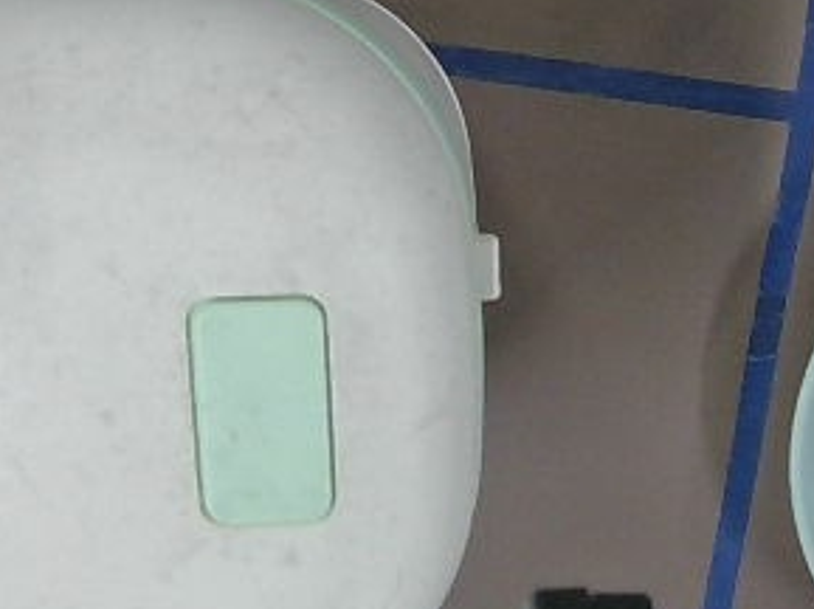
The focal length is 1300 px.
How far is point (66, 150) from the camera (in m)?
0.237
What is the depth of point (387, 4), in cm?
41.9
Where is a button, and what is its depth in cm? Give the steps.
Position in the image: (266, 413)
Edges: (256, 298), (266, 526)
Apparent span = sqrt((266 - 256)^2 + (526 - 298)^2) = 228 px
Physical span ≈ 4.5 cm
Depth = focal length * physical span / apparent span = 1300 * 4.5 / 228 = 25.7 cm
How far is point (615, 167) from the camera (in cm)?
42.8
